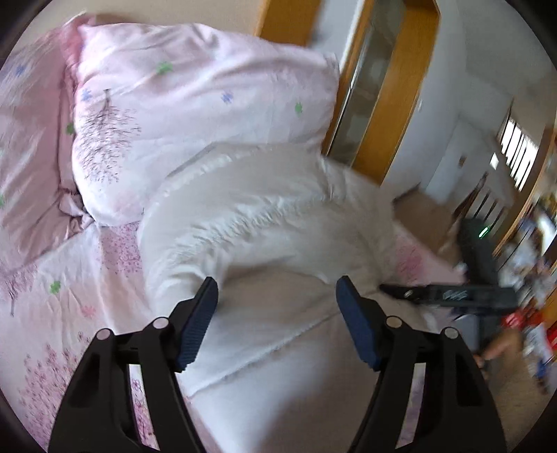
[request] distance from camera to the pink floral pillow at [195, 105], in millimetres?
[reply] Depth: 258 millimetres.
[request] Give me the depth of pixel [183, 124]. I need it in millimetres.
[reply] Roughly 262 millimetres.
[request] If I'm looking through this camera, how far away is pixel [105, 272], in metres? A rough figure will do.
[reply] 0.21 metres.
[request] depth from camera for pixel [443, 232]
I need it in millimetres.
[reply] Estimated at 2421 millimetres.
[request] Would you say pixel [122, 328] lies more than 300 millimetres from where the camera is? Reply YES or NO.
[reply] NO
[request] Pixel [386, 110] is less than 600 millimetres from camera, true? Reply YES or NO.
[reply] NO
